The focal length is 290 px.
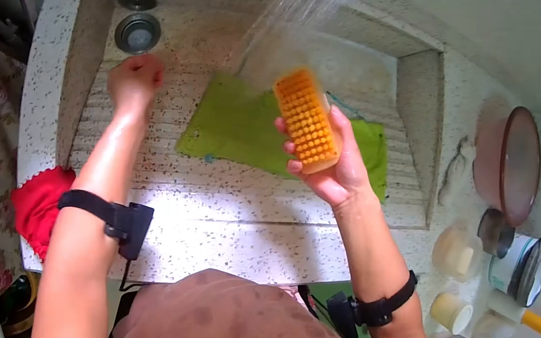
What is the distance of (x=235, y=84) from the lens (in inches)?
24.63

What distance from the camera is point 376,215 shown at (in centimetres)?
34.2

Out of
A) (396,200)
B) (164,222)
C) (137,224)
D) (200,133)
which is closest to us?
(137,224)

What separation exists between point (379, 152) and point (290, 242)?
12.68 inches

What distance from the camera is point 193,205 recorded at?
0.48m

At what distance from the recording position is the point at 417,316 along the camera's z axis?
312 mm

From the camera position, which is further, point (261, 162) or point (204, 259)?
point (261, 162)

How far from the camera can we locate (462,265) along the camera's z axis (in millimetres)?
559

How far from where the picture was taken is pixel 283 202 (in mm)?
534

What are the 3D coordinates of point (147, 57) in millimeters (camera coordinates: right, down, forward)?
(-169, -164, 371)

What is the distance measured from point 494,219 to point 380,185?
15.85 inches

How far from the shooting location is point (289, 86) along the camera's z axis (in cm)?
35.4

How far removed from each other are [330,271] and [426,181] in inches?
13.52

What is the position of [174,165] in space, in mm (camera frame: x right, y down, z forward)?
(-171, -8, 503)

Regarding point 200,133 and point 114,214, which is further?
point 200,133

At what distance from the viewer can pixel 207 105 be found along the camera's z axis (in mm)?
585

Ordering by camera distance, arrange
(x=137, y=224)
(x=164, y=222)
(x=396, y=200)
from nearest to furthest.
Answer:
(x=137, y=224)
(x=164, y=222)
(x=396, y=200)

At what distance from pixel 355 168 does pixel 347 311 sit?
0.19 meters

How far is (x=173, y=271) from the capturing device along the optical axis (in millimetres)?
445

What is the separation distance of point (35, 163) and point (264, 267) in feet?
1.43

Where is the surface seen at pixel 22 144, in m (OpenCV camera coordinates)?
(-0.398, -0.054, 0.349)

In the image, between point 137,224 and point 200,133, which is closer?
point 137,224

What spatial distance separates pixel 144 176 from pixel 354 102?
0.54m
